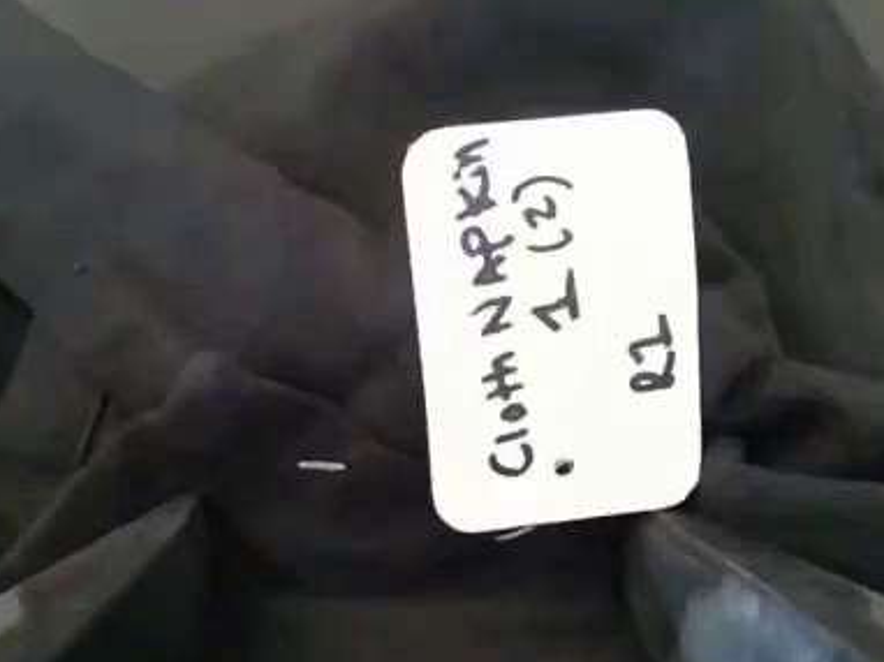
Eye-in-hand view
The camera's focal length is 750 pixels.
Compared with the jaws, the white paper label @ (551,322) is off to the right.
In the end effector's frame, the white paper label @ (551,322)'s up/down displacement from the approach line is 35mm up.
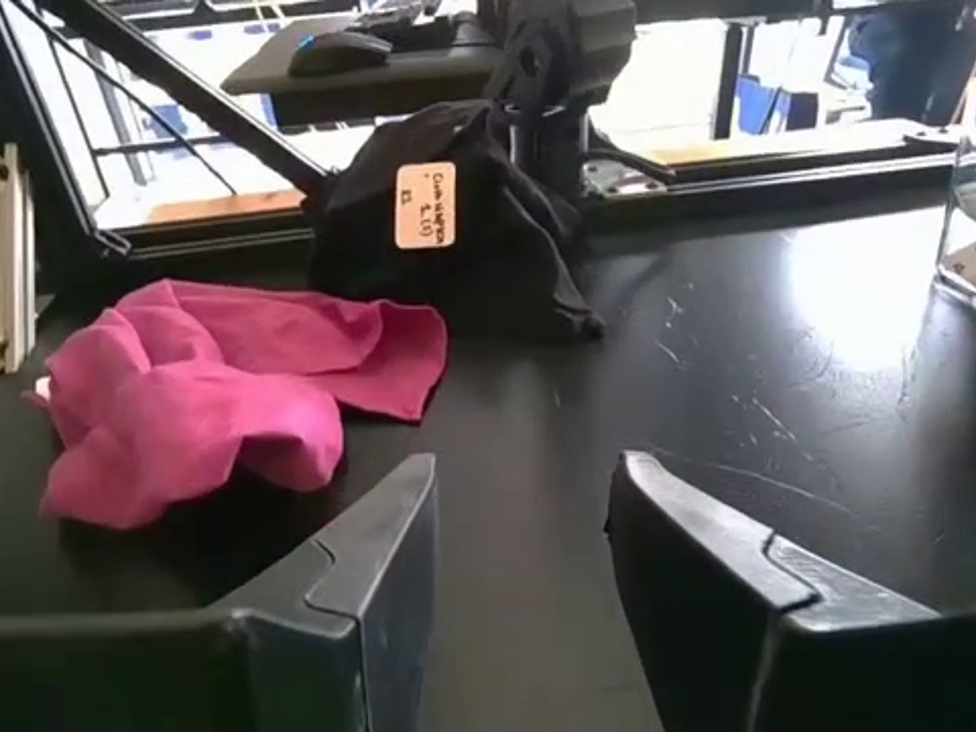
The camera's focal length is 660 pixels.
Compared with the jaws, the paper label is off to the left.
In the end effector's frame, the paper label's up/down displacement from the approach line is 11mm up.
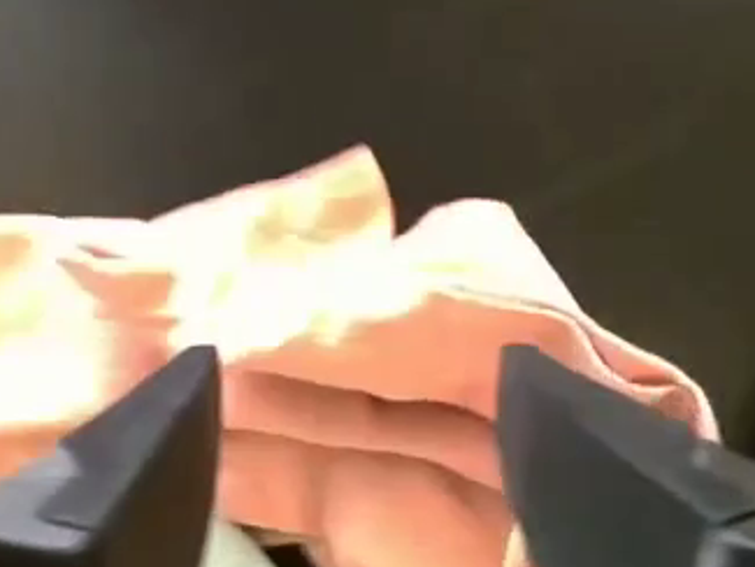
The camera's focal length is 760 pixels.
Compared with the jaws, the pink towel @ (231,328) is off to the left.
